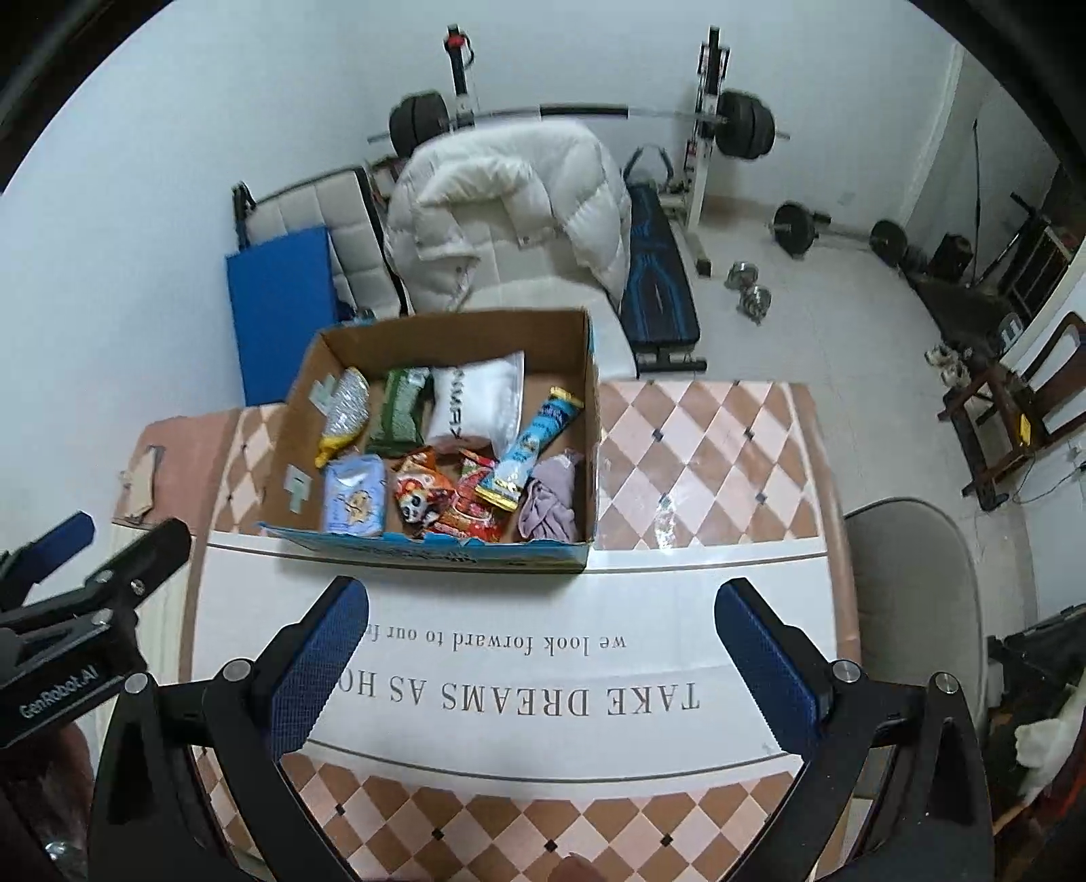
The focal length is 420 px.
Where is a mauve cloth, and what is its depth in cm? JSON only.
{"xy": [550, 506], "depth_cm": 39.4}
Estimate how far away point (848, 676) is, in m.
0.063
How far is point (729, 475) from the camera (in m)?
0.455
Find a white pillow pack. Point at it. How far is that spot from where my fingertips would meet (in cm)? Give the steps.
Where the fingertips would meet: pixel (545, 573), depth: about 12.9 cm
White pillow pack: pixel (479, 401), depth: about 44.2 cm
Forward = object depth - fingertip depth = 44.2 - 12.9 = 31.3 cm
Right of the fingertips: about -6.8 cm
Down from the fingertips: about -9.7 cm
Straight-line distance = sqrt(forward^2 + right^2 + down^2) = sqrt(31.3^2 + (-6.8)^2 + (-9.7)^2) = 33.5 cm
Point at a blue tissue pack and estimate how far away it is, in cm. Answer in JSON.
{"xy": [357, 503], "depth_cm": 43.1}
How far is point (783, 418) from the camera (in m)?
0.481
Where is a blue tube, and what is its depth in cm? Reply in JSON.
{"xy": [533, 448], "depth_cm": 43.0}
